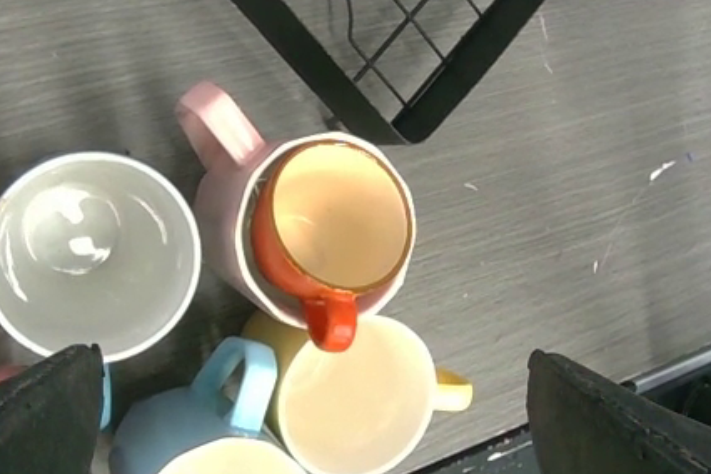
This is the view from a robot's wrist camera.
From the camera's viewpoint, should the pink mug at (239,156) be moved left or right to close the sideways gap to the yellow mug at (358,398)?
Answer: right
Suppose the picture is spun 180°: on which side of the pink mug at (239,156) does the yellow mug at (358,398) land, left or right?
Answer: left
